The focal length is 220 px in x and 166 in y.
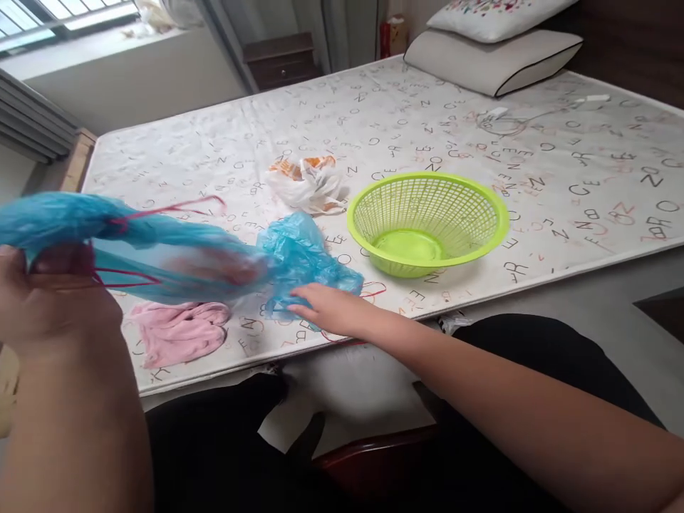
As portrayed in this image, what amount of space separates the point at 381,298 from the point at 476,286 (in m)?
0.220

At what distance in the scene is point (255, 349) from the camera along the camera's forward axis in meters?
0.502

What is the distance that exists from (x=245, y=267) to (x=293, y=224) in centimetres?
18.4

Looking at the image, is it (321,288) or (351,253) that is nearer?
(321,288)

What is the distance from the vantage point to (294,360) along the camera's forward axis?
80.4 cm

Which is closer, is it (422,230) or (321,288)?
(321,288)

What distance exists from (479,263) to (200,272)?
60.1cm

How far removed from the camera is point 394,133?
2.702 feet

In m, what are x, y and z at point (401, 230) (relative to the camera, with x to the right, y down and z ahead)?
(0.161, -0.092, 0.606)

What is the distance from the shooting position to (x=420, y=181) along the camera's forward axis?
0.442m

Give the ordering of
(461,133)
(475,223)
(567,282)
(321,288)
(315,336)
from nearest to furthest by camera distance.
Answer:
(321,288) → (475,223) → (315,336) → (461,133) → (567,282)

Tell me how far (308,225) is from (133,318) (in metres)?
0.514

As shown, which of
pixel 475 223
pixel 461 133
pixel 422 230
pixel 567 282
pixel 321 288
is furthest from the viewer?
pixel 567 282

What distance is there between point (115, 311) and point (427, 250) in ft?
1.921

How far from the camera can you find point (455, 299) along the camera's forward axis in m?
0.511

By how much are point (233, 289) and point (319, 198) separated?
1.365 ft

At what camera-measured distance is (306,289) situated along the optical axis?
1.119 ft

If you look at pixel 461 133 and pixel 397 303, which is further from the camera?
pixel 461 133

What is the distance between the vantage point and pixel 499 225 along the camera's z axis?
35.0cm

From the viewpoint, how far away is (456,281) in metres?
0.530

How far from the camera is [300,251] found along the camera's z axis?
0.530 metres

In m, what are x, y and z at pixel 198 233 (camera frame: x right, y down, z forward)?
(-0.251, -0.054, 0.379)

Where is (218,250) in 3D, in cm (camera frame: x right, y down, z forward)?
(-22.1, -1.5, 38.5)
